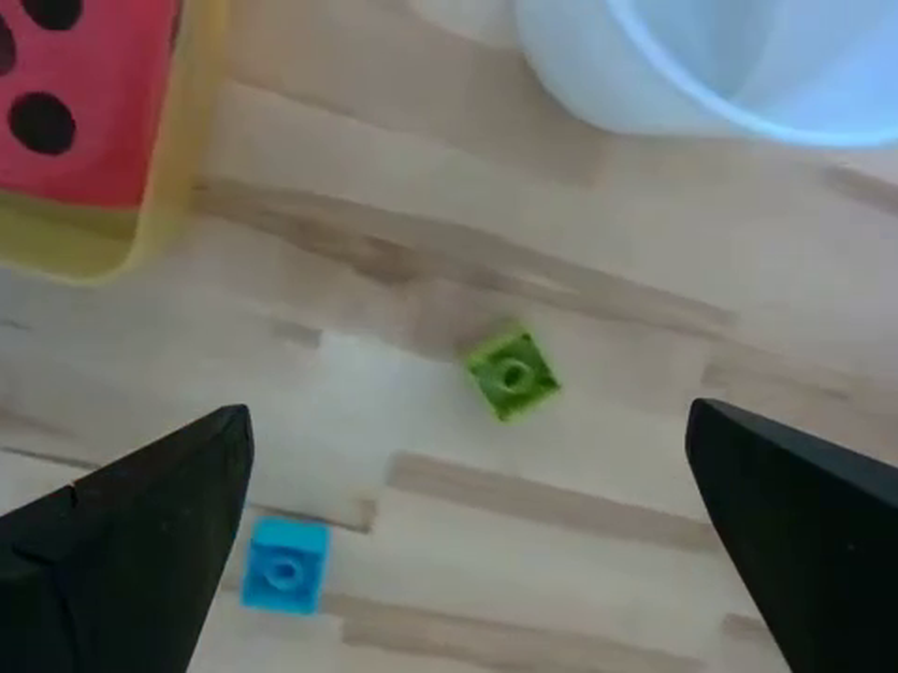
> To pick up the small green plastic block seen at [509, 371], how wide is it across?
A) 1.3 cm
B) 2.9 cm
B) 2.9 cm
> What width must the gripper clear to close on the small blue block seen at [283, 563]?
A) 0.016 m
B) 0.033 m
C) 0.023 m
B) 0.033 m
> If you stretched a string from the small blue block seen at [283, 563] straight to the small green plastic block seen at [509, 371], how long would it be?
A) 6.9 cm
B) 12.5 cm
B) 12.5 cm
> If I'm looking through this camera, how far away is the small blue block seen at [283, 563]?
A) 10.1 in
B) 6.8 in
A) 10.1 in
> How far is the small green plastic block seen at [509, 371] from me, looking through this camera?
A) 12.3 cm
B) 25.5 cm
B) 25.5 cm
